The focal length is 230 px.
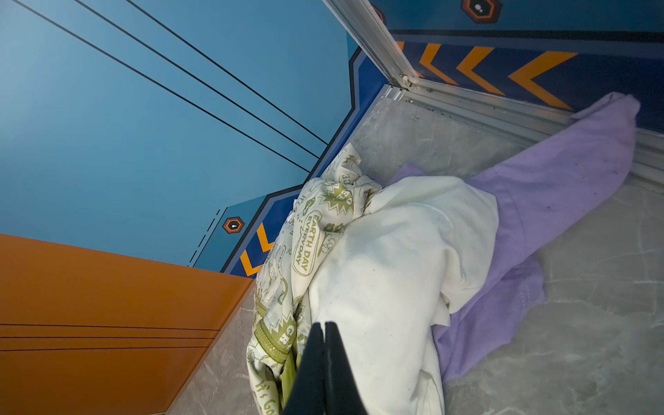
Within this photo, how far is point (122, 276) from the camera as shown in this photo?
489 mm

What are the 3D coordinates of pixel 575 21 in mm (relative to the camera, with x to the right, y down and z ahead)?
(211, -141, 195)

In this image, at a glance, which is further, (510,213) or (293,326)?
(293,326)

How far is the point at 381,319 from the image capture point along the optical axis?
0.204 meters

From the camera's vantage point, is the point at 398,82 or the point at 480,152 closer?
the point at 480,152

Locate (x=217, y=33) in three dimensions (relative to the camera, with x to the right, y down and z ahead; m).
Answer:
(-0.165, -0.243, 0.360)

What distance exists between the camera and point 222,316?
26.31 inches

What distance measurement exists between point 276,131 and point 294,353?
36.3 centimetres

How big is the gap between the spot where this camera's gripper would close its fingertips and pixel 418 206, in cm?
14.8

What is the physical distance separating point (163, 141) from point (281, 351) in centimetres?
37.0

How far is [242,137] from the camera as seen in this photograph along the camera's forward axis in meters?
0.451

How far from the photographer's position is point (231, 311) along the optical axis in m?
0.674

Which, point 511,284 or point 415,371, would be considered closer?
point 415,371

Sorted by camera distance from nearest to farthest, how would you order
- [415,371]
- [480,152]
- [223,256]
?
[415,371], [480,152], [223,256]

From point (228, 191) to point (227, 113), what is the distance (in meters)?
0.150

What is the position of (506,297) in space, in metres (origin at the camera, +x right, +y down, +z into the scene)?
(0.167, 0.083, 0.214)

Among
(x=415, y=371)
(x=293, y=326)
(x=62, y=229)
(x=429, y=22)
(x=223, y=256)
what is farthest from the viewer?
(x=223, y=256)

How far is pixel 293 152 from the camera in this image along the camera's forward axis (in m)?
0.509

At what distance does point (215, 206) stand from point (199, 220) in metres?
0.046

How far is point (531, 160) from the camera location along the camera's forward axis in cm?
22.5

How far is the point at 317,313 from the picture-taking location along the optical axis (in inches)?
10.01

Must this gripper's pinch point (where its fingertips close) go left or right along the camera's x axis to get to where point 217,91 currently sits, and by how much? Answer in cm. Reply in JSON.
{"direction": "left", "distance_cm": 18.3}

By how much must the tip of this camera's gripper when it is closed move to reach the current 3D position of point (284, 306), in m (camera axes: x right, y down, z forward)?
(-0.047, 0.067, 0.182)

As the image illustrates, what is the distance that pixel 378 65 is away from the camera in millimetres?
479

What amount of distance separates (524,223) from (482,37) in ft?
0.704

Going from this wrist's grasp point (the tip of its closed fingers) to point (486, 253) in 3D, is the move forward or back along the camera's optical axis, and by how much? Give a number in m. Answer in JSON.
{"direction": "forward", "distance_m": 0.103}

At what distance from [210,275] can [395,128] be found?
0.532 m
